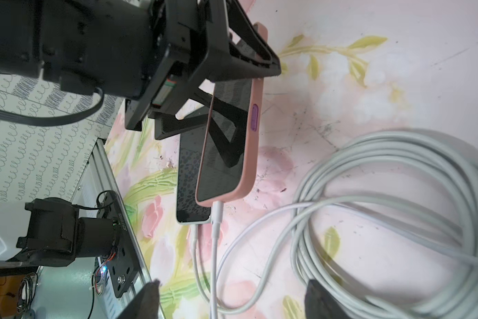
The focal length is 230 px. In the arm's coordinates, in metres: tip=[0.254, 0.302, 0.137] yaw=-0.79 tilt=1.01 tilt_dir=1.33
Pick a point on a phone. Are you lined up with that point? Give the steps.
Phone: at (219, 174)
Where the gripper would land, going straight down: (331, 274)
Error right in the image: about -0.049 m
Error up in the image: about 0.068 m
Image right, in the arm's axes = (cos(yaw), sin(yaw)) = (cos(-0.79), sin(-0.79)) = (0.704, -0.710)
Image up, in the arm's axes = (-sin(yaw), cos(yaw)) = (0.710, 0.704)
Move = error right * image right + error up * image up = -0.049 * (0.704, -0.710) + 0.068 * (0.710, 0.704) = (0.014, 0.083) m
Target = tip + move = (0.254, 0.302) + (0.014, 0.083) = (0.268, 0.385) m
Distance to move = sqrt(0.014^2 + 0.083^2) = 0.084 m
Lined up (within 0.02 m)? 0.084 >= 0.02, so no
